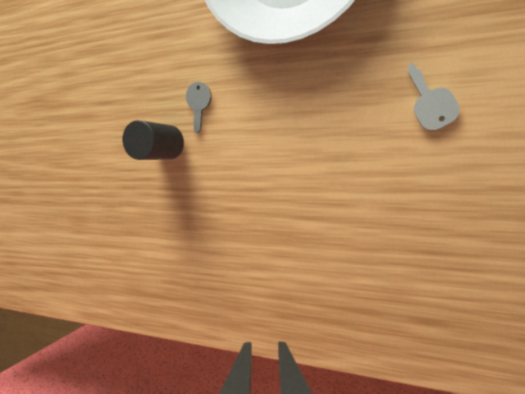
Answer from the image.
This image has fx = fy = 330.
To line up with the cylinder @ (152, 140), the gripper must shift left.
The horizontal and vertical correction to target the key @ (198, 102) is 6 centimeters to the left and 9 centimeters up.
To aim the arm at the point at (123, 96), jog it 13 centimeters to the left and 9 centimeters up.
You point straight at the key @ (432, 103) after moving 12 centimeters to the right and 9 centimeters up.
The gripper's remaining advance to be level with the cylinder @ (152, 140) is 15 centimeters.
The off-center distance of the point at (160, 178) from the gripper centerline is 10 centimeters to the left.
